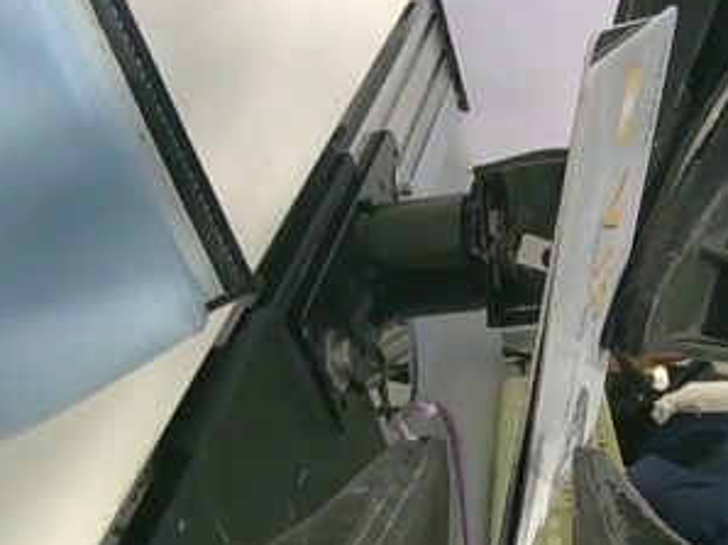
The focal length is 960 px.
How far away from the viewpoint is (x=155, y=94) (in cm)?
23.5

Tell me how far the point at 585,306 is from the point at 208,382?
0.233m

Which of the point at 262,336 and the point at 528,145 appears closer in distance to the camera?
the point at 262,336

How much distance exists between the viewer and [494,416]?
769mm

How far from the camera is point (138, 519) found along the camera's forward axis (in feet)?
1.013

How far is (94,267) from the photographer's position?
0.758 feet

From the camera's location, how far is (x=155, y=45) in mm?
357

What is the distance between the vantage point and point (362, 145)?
550 mm

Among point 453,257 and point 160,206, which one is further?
point 453,257

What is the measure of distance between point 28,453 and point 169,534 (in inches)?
2.79

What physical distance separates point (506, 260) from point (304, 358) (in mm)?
106

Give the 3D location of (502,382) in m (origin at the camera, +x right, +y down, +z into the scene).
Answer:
(0.118, 0.094, 0.811)

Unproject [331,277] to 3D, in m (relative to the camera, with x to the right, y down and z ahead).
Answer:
(-0.014, 0.003, 0.461)

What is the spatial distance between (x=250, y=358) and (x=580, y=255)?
0.259m

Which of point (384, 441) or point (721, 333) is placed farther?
point (384, 441)

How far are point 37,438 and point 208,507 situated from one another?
0.292ft

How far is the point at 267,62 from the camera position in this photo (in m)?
0.444

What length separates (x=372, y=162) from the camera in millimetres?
540

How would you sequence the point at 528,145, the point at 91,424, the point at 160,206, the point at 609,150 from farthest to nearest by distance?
the point at 528,145, the point at 91,424, the point at 160,206, the point at 609,150

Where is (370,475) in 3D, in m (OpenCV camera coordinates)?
(0.001, 0.026, 0.122)

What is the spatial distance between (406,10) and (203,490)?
451 mm

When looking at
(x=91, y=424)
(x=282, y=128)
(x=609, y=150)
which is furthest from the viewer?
(x=282, y=128)

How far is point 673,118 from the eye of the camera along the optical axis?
0.214 metres
